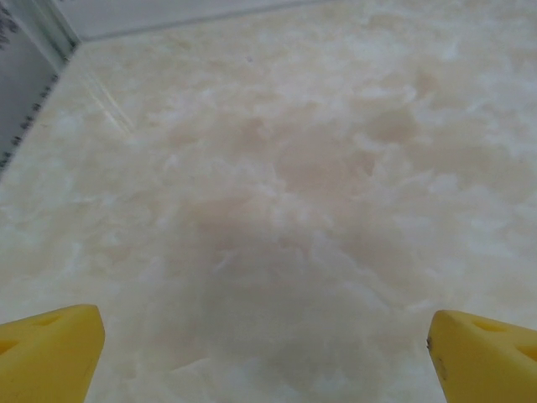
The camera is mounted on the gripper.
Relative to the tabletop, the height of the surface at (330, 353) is 0.0cm.
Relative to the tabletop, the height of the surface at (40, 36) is 1.7cm.
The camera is 19.4cm above the tabletop.
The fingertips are 9.8cm off the tabletop.
